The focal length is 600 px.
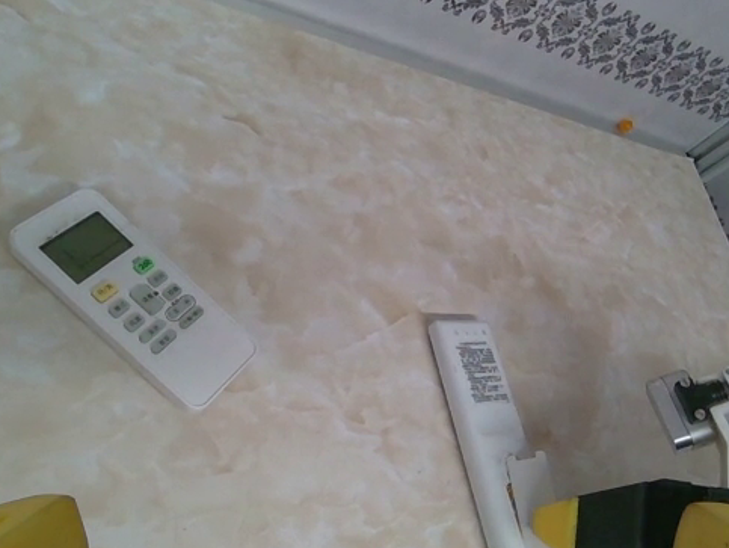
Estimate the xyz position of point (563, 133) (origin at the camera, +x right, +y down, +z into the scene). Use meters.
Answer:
(0.210, -0.147, 0.630)

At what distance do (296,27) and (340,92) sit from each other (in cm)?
8.0

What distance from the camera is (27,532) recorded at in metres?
0.079

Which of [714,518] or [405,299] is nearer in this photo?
[714,518]

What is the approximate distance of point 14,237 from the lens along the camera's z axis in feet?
0.975

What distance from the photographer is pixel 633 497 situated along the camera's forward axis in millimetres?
269

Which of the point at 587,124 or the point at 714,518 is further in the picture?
the point at 587,124

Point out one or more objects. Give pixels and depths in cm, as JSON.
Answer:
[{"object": "white remote control", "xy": [485, 427], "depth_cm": 37.3}]

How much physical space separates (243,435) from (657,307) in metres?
0.429

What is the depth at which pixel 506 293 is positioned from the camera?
469mm

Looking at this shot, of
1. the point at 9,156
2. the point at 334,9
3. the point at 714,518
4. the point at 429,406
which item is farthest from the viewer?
the point at 334,9

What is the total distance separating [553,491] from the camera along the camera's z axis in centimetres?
36.6

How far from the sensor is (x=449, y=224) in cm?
47.6

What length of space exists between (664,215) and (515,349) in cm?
32.6

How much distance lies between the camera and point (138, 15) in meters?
0.425

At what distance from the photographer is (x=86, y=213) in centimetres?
32.1

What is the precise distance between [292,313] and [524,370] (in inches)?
7.31

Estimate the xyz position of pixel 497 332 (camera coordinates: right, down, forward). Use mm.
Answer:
(100, 44, 444)
